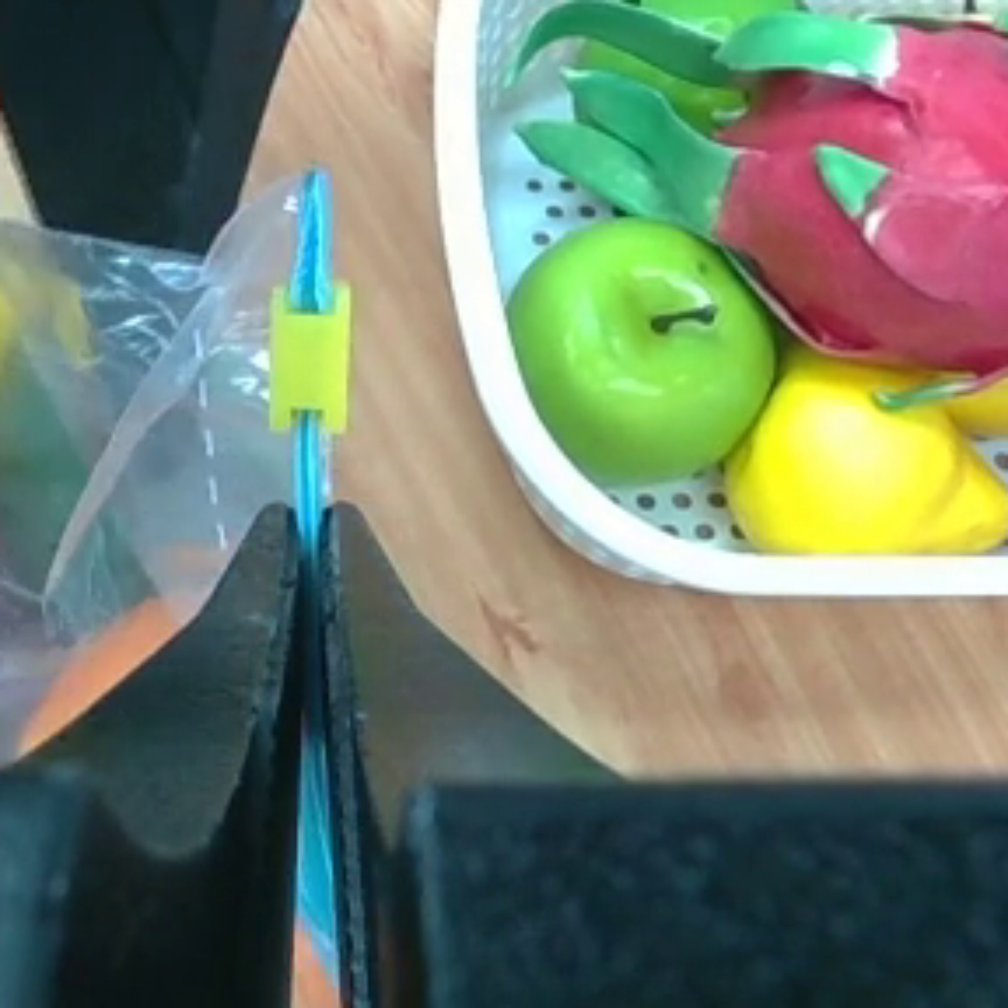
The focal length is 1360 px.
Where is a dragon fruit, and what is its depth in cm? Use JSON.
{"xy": [943, 194], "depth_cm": 32.8}
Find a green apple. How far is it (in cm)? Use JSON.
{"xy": [638, 334], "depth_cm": 38.6}
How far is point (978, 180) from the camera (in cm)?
32.7
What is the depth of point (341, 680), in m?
0.097
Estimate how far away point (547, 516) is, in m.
0.426
